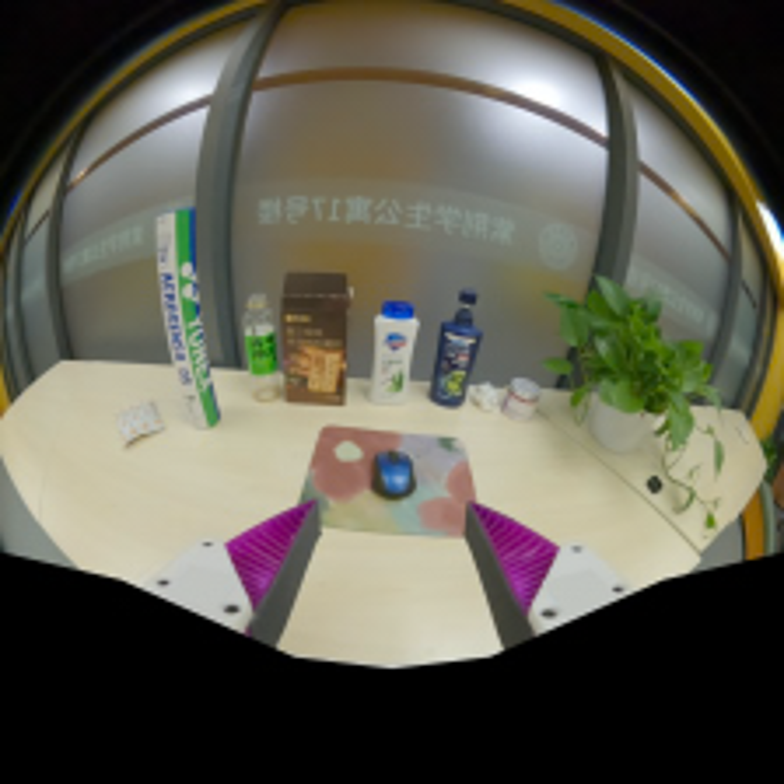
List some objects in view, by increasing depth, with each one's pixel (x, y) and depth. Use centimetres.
- shuttlecock tube: [176, 232]; 30.0 cm
- blue computer mouse: [393, 477]; 41.6 cm
- white tissue packet: [138, 421]; 43.9 cm
- colorful mouse pad: [341, 460]; 47.5 cm
- brown box: [313, 309]; 48.7 cm
- white bottle: [260, 330]; 50.6 cm
- white bottle: [397, 327]; 52.8 cm
- dark blue pump bottle: [460, 341]; 54.7 cm
- small white jar: [523, 397]; 58.6 cm
- crumpled white paper: [484, 393]; 63.8 cm

